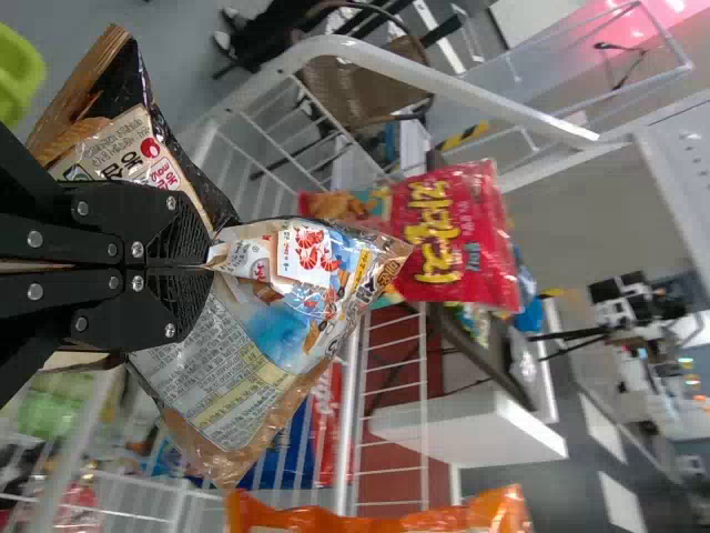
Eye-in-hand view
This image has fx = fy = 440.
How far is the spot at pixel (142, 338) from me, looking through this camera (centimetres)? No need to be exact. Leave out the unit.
13
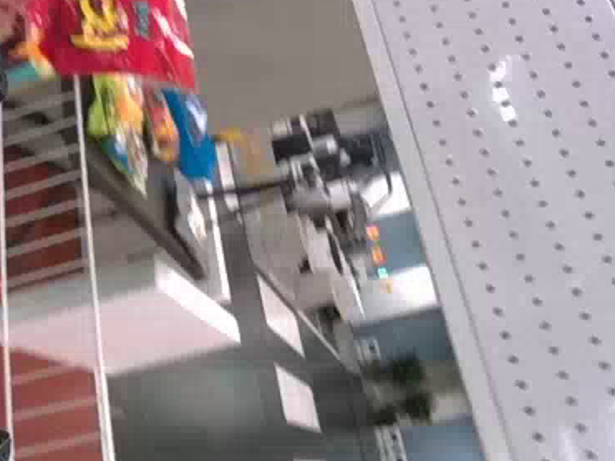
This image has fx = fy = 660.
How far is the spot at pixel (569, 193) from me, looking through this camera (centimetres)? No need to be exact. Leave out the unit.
45
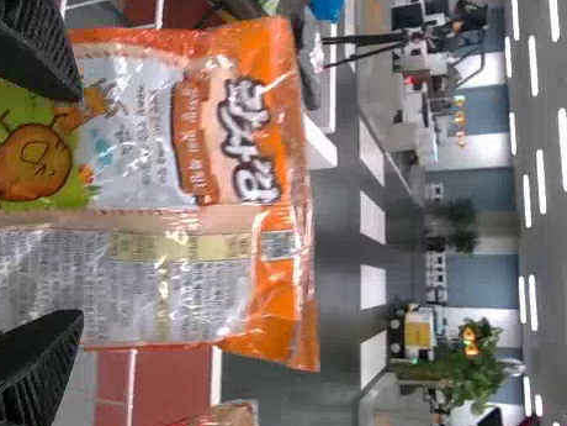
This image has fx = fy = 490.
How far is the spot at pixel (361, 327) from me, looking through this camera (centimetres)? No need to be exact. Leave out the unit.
554
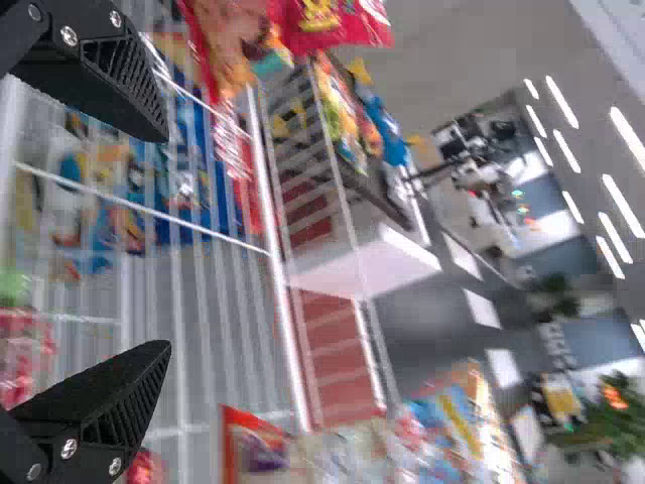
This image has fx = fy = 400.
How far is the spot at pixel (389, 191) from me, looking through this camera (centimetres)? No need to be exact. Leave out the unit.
154
